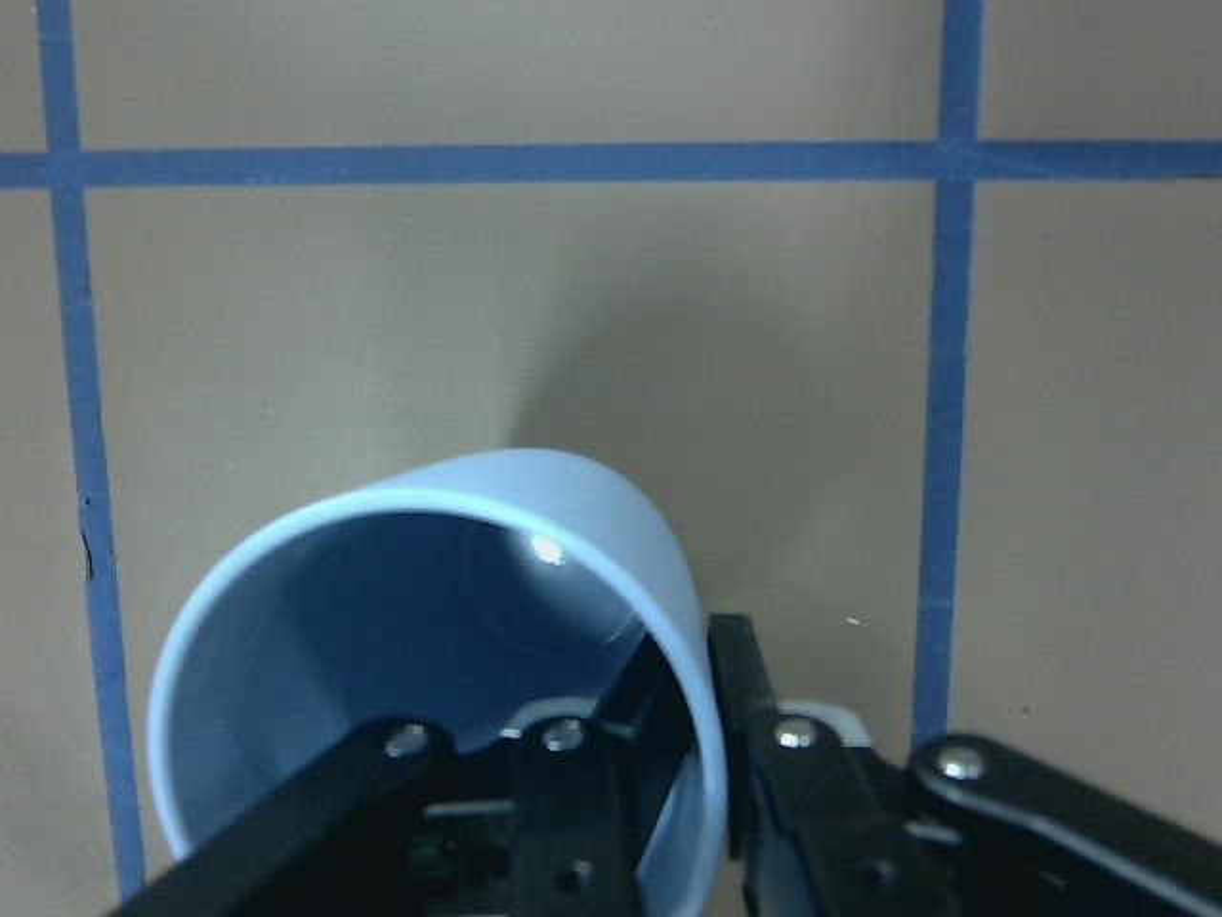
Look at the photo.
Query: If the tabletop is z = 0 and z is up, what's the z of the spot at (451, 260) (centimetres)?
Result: 0.0 cm
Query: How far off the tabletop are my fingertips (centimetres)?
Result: 8.7 cm
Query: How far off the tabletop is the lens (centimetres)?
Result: 23.9 cm
